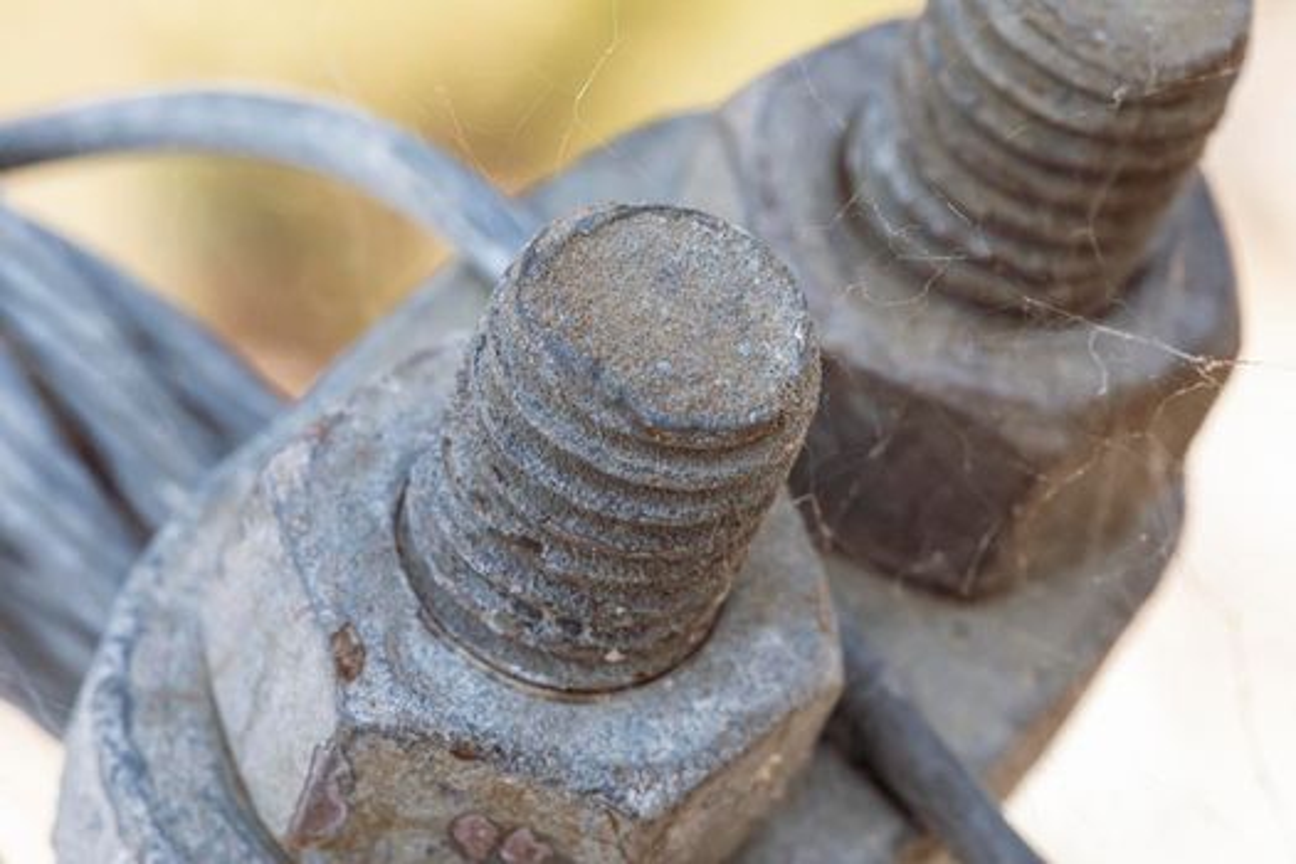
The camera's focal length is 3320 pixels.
The picture puts the bolt thread at x=610, y=450 at a depth of 127 mm.
The picture puts the bolt head top at x=670, y=322 at a depth of 128 mm.
The picture puts the hex nut at x=966, y=376 at a depth of 161 mm.
The picture puts the spot at pixel x=82, y=492 at a depth of 174 mm.
The picture puts the spot at pixel x=208, y=534 at a depth of 158 mm.
The picture puts the spot at pixel x=796, y=406 at a depth of 128 mm.
The camera is separated from the spot at pixel x=615, y=539 by 130 mm.
